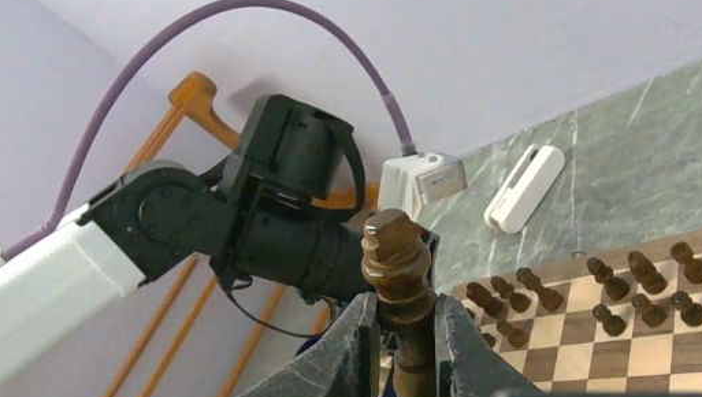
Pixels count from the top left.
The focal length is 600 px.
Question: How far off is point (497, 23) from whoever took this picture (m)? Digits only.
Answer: 0.627

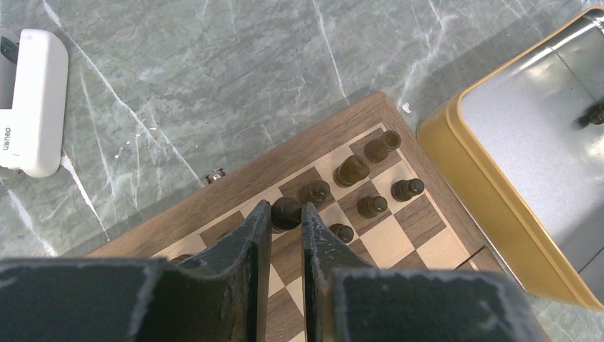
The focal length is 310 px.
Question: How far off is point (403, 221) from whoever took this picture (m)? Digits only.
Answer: 0.224

